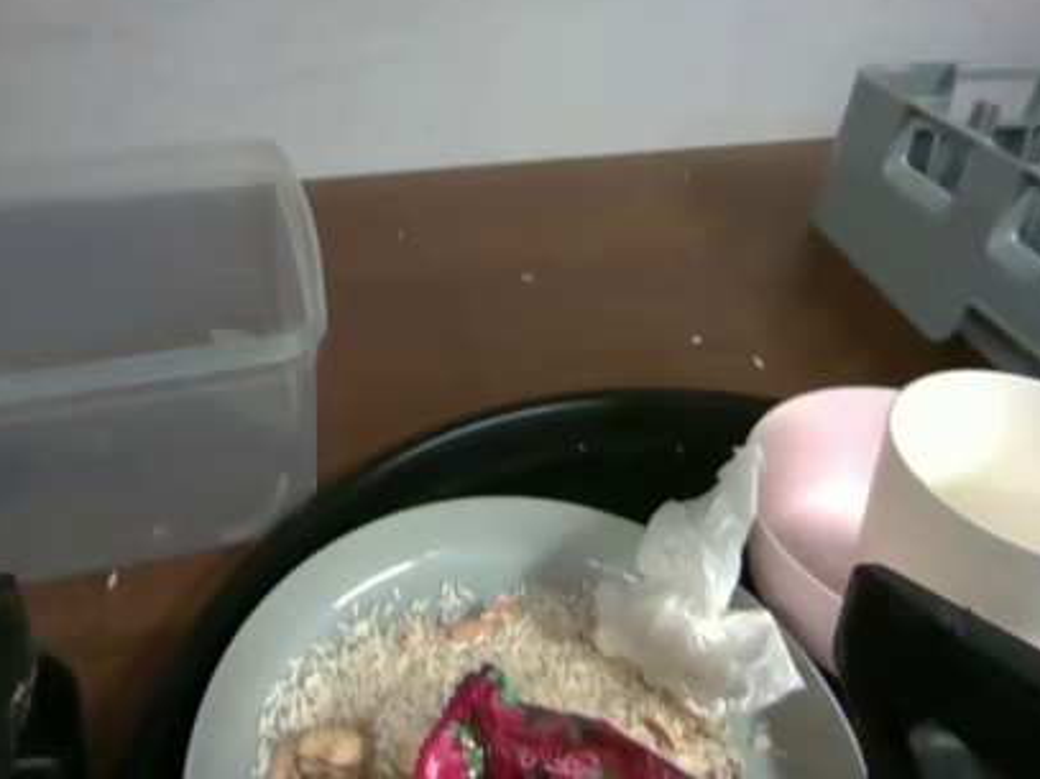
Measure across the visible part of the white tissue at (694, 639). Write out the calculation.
True size ≈ 6.2 cm
Edges: (671, 504), (708, 715)
Size in the image = sqrt((708 - 671)^2 + (715 - 504)^2) = 214 px
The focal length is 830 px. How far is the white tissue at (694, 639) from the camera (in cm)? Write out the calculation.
Depth = focal length * true size / size in the image = 830 * 6.2 / 214 = 24.0 cm
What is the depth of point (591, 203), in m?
0.582
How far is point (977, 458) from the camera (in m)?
0.262
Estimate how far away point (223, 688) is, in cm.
24.8
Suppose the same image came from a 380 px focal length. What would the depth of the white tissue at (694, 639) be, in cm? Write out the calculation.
Depth = focal length * true size / size in the image = 380 * 6.2 / 214 = 11.0 cm
